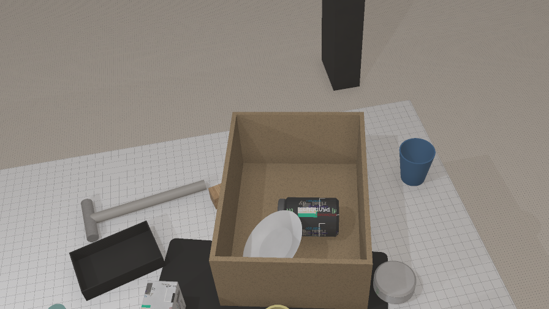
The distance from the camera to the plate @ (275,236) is 1.25 m.
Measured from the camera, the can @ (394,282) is 1.19 m away.
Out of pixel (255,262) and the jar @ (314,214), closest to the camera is pixel (255,262).
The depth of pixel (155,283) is 1.15 m.
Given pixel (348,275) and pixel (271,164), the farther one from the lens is pixel (271,164).
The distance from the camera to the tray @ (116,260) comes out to 1.30 m.
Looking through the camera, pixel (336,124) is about 1.36 m away.
